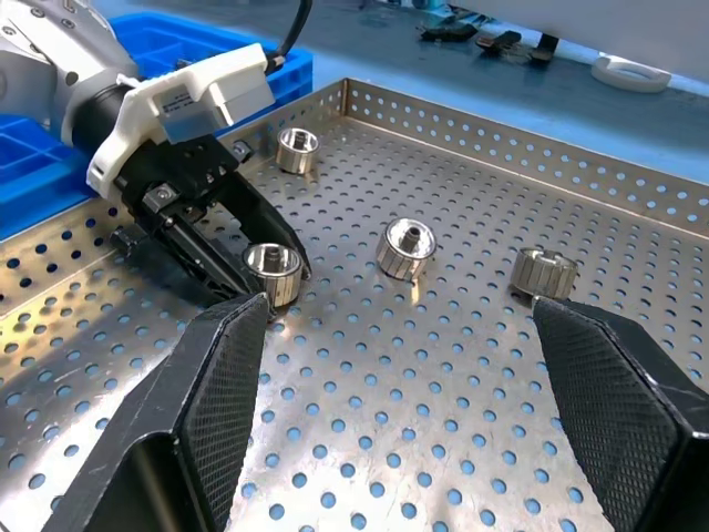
[request] What's the distance to pixel (630, 72) from the camera position?
1) 27 cm 2) 58 cm
[reply] 2)
[request] closer one? pixel (368, 343) / pixel (175, 387)
1) pixel (368, 343) 2) pixel (175, 387)
[reply] 2)
[request] Which one is less deep in the scene, pixel (575, 243) or pixel (417, 466)?
1) pixel (417, 466) 2) pixel (575, 243)
[reply] 1)
[request] I'm trying to figure out if pixel (492, 233) or pixel (40, 85) is closer to the camera. Which?
1) pixel (40, 85) 2) pixel (492, 233)
[reply] 1)
